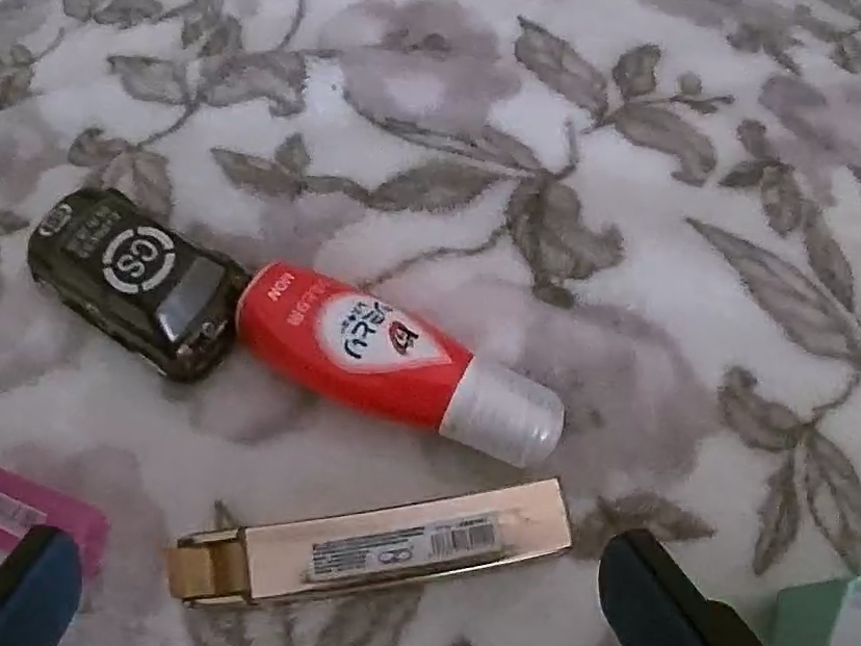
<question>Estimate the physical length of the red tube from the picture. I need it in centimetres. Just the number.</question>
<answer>7.6</answer>
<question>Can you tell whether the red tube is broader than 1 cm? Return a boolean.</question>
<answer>true</answer>
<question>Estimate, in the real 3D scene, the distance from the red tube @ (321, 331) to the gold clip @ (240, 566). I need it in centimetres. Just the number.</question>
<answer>5.2</answer>
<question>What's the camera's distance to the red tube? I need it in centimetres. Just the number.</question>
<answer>13.7</answer>
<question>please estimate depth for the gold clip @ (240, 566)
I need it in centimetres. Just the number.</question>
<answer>12.1</answer>
